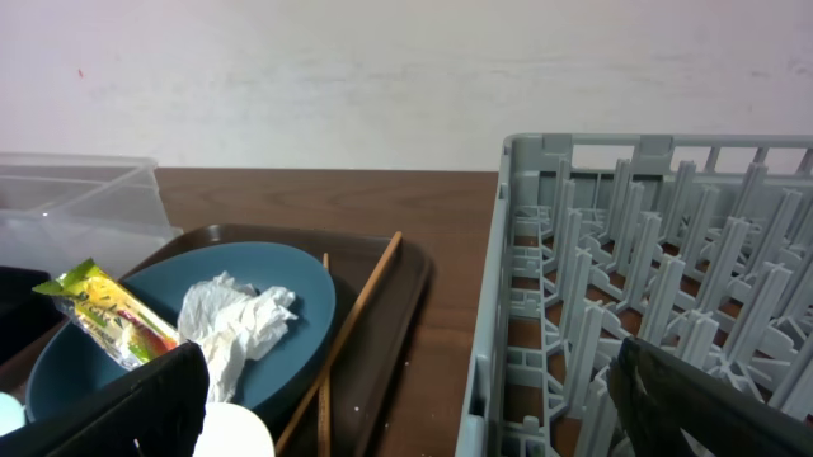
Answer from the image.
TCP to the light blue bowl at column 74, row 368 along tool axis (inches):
5.7
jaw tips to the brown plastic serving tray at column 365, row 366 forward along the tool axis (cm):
16.6
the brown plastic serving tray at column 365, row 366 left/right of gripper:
left
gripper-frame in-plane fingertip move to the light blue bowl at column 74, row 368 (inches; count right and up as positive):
-9.1, -5.4
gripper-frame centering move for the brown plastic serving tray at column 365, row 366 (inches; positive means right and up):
-1.2, -6.0
